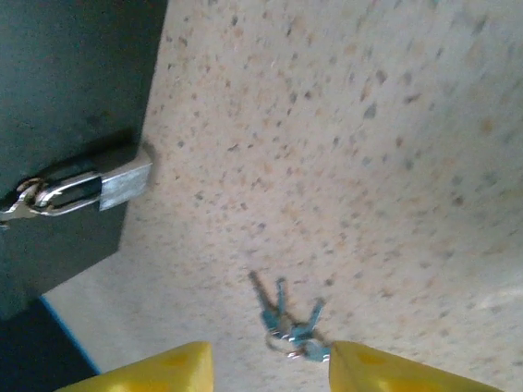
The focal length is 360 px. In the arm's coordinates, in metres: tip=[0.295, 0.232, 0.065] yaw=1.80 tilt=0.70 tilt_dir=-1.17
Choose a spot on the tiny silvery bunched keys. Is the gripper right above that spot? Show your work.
Tiny silvery bunched keys: at (291, 331)
Where the gripper would land: (368, 257)
Error right in the picture: about -0.032 m
Error up in the picture: about -0.061 m
Picture right, in the arm's axes = (cos(yaw), sin(yaw)) = (cos(1.80), sin(1.80)) = (-0.227, 0.974)
Picture up, in the arm's axes = (-sin(yaw), cos(yaw)) = (-0.974, -0.227)
Move = error right * picture right + error up * picture up = -0.032 * (-0.227, 0.974) + (-0.061) * (-0.974, -0.227) = (0.067, -0.017) m
Goal = tip + move = (0.295, 0.232) + (0.067, -0.017) = (0.362, 0.215) m
Length of the move = sqrt(0.067^2 + (-0.017)^2) = 0.069 m
Lined up (within 0.02 m)? 0.069 >= 0.02, so no
